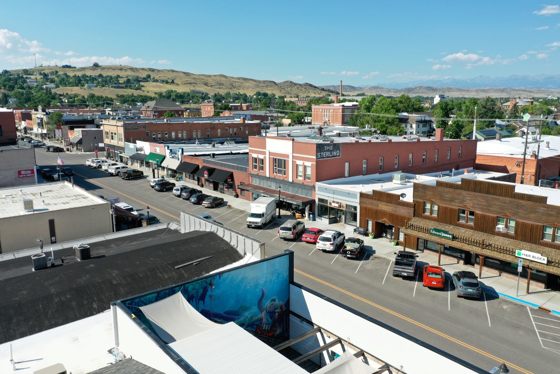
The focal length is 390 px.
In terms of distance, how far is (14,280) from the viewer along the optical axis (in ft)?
54.7

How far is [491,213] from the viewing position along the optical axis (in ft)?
89.9

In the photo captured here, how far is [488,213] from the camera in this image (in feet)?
90.5

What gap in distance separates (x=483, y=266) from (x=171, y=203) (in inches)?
1356

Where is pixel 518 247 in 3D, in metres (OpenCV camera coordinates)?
(15.57, 3.96, 25.45)

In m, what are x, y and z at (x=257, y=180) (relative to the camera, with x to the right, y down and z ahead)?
(-2.78, -0.79, 47.19)

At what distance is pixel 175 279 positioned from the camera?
17.8 metres

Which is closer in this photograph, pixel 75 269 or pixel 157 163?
pixel 75 269

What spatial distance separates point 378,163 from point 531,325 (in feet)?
87.4

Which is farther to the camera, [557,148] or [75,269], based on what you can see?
[557,148]

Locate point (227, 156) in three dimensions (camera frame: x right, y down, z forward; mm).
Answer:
(-8111, -4647, 60344)

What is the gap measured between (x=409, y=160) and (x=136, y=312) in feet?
139

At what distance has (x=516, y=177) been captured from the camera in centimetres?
5162

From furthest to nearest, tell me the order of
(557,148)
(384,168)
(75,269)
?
(557,148)
(384,168)
(75,269)

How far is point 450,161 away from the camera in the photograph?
54.8 meters

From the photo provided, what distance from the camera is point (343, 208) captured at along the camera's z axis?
37.8 metres

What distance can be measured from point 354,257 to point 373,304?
7279mm

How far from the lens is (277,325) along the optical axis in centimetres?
1706

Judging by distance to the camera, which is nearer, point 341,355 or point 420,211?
point 341,355

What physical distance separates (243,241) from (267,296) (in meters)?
4.37

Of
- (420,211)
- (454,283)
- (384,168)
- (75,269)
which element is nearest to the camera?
(75,269)

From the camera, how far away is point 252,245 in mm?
19828

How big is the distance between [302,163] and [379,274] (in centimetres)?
1675
